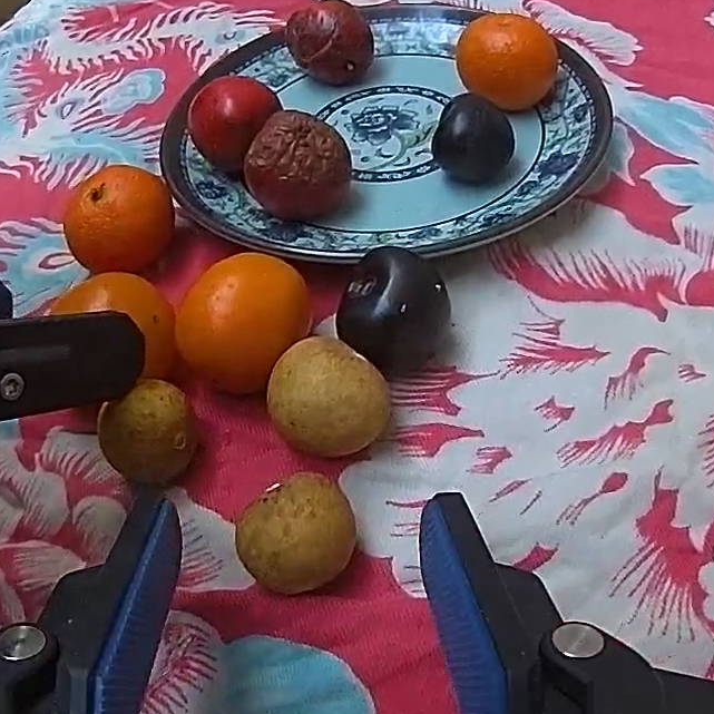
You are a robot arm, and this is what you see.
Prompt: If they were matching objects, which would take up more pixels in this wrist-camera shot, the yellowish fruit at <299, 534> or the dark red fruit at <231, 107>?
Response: the yellowish fruit

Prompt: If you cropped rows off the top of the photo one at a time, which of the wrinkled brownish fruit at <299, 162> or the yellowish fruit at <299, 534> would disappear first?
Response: the wrinkled brownish fruit

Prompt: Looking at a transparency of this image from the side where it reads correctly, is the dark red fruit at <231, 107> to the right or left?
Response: left

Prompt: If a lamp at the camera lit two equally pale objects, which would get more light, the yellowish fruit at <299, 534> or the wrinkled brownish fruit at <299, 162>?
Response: the yellowish fruit

